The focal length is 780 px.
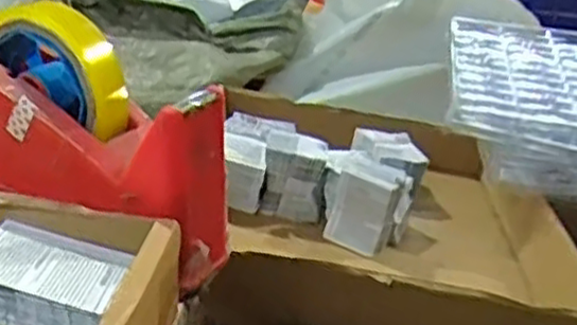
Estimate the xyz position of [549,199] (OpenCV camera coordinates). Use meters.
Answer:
(0.264, 0.037, 0.801)

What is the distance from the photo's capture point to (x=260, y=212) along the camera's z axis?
2.579 ft

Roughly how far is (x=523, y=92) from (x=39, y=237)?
620 mm

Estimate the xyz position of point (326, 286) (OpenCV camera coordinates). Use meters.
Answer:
(0.030, 0.098, 0.620)

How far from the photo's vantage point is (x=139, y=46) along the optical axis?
4.276 feet

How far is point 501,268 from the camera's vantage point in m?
0.77

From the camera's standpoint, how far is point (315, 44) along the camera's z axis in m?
1.59

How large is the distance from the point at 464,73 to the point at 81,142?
23.27 inches

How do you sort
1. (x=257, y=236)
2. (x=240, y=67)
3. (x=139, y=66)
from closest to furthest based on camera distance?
1. (x=257, y=236)
2. (x=139, y=66)
3. (x=240, y=67)

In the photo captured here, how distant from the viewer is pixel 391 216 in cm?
74.6

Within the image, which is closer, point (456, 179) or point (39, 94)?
point (39, 94)

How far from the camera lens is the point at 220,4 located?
4.931 ft

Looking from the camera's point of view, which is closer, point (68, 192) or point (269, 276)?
point (68, 192)

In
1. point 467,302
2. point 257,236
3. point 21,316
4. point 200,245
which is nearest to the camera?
point 21,316

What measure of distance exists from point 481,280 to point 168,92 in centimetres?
67.3

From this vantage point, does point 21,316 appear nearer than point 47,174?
Yes

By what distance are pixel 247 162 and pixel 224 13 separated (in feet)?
2.59

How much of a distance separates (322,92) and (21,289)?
3.539 ft

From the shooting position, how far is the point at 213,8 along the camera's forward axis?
151.6 cm

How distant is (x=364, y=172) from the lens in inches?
30.05

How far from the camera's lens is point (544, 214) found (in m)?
0.81

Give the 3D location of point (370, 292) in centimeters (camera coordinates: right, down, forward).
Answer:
(6.4, 10.2, 61.7)

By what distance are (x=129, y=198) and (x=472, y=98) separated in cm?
53.3
